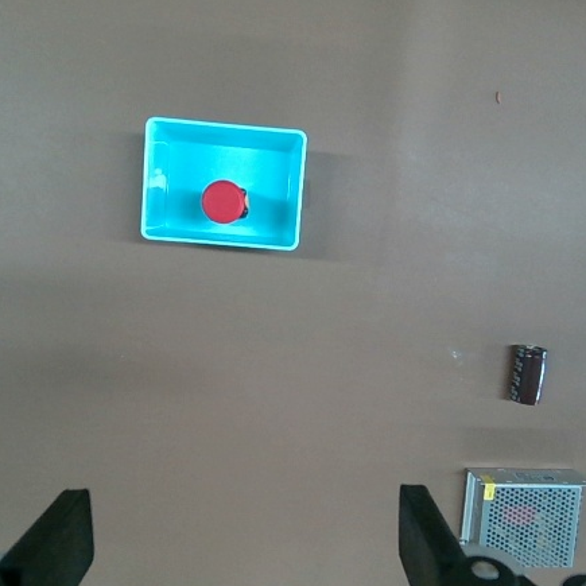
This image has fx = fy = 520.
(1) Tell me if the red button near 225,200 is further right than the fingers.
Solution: No.
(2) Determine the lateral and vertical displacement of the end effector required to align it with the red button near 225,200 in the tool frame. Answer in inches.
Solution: Left: 1.6 inches, up: 5.0 inches.
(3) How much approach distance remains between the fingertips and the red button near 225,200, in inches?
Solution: 12.2 inches.
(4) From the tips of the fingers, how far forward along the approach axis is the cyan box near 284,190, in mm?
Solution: 393 millimeters.
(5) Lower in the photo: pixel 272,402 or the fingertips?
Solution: The fingertips.
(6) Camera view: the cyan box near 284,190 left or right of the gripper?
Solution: Right.
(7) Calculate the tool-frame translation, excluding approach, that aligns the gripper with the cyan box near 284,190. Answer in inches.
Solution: Right: 0.5 inches, up: 5.7 inches.
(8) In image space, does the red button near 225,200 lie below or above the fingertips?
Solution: Above.
